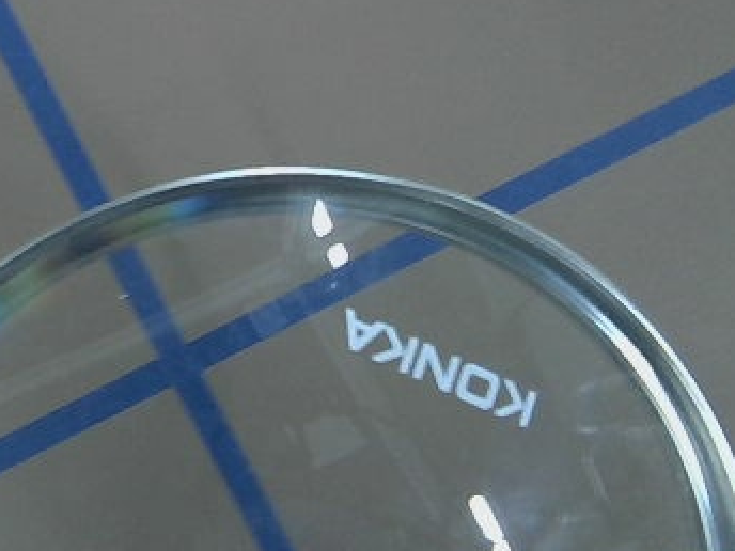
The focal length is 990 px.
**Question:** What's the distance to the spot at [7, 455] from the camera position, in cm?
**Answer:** 31.7 cm.

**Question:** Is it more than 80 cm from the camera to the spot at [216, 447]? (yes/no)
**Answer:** No.

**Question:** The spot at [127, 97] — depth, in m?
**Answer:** 0.309 m.

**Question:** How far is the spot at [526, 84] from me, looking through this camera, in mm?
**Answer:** 326 mm.

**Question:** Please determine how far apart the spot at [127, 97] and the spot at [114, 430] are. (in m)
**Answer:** 0.108 m.

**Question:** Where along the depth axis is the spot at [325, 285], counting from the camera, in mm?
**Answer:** 322 mm.

